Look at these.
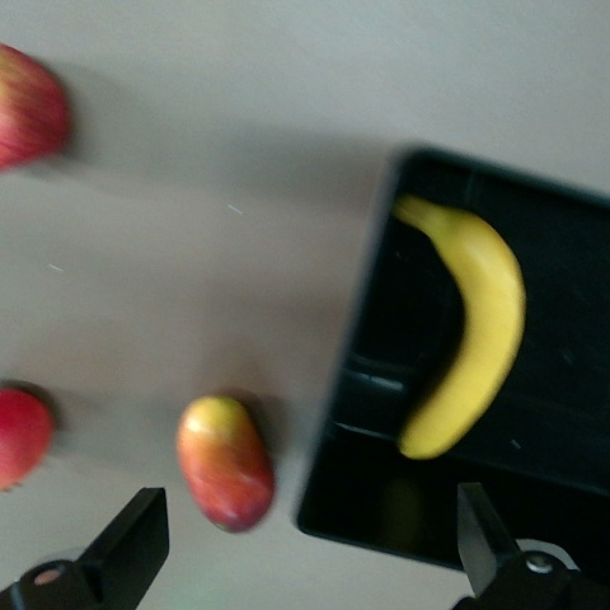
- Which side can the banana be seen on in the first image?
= right
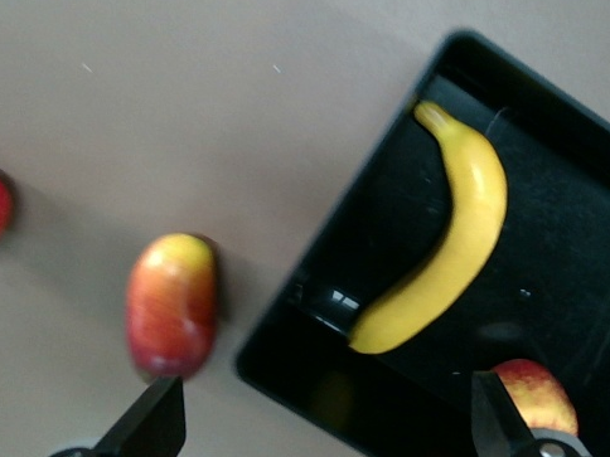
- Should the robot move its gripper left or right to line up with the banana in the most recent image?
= right
